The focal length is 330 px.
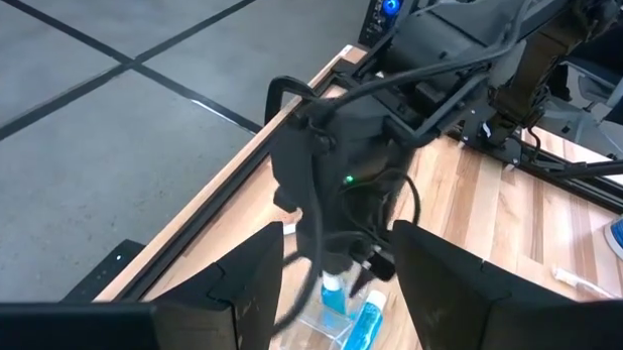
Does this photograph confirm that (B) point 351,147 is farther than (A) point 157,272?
No

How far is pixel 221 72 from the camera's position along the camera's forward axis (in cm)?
207.4

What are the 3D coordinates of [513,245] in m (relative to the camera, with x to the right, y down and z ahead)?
(0.342, 0.119, 0.547)

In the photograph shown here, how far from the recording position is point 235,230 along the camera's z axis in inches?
18.69

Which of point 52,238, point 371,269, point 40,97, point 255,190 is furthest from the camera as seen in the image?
point 40,97

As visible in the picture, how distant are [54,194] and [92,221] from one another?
223 millimetres

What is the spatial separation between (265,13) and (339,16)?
2.141 ft

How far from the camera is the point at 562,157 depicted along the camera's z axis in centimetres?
71.9

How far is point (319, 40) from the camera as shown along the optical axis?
253.9cm

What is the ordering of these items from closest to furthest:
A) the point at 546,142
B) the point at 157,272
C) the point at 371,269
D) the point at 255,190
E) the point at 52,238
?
the point at 371,269 → the point at 157,272 → the point at 255,190 → the point at 546,142 → the point at 52,238

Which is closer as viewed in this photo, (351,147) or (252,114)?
(351,147)

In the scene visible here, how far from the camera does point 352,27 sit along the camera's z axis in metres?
2.767

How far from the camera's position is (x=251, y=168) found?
539mm

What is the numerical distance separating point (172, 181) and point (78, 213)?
382 millimetres

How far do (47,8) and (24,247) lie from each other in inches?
72.25

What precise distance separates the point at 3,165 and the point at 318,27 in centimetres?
220.6

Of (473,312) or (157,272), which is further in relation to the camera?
(157,272)

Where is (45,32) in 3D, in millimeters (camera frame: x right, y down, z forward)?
(-1646, -881, 2010)

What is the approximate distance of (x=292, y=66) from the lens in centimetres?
225.7

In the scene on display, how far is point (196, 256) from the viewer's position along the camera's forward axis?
0.439 m

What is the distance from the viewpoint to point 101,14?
224.6 centimetres

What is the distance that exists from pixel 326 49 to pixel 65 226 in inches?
77.86

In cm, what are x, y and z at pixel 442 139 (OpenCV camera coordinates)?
(27.7, -7.5, 69.2)
